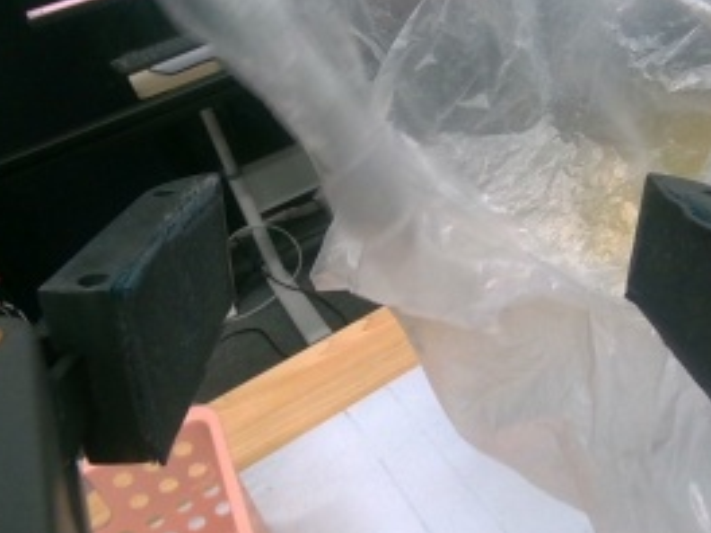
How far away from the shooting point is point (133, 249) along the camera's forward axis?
0.084 m

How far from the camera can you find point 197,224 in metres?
0.100

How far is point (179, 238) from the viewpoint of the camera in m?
0.092

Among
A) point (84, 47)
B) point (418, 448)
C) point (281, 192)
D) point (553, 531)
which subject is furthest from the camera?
point (281, 192)

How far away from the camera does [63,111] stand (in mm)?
1561

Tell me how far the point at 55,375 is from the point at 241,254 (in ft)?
5.542

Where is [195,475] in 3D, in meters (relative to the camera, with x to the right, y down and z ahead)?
(-0.078, 0.102, 0.294)

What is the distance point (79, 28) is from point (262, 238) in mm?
681

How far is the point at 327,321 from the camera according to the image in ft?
5.105

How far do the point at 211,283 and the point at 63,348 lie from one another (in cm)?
3.2

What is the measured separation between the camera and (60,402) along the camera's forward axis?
2.85 inches

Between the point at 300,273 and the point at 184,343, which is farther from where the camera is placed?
the point at 300,273

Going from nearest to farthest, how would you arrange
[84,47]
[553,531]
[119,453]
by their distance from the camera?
[119,453] < [553,531] < [84,47]

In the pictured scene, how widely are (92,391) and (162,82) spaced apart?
109.1 centimetres

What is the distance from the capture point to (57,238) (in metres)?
1.685

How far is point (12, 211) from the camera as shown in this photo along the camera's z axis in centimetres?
164.2

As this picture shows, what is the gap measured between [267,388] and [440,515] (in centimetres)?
18.0

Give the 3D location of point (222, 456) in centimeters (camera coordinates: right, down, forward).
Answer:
(-5.9, 8.5, 26.9)

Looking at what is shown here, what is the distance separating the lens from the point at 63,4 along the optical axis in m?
1.270

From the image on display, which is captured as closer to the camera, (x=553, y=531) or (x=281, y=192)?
(x=553, y=531)

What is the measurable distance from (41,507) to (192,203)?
57 mm

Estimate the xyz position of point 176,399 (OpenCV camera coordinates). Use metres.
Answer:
(-0.027, 0.020, 0.090)

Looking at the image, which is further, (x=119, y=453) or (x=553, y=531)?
(x=553, y=531)
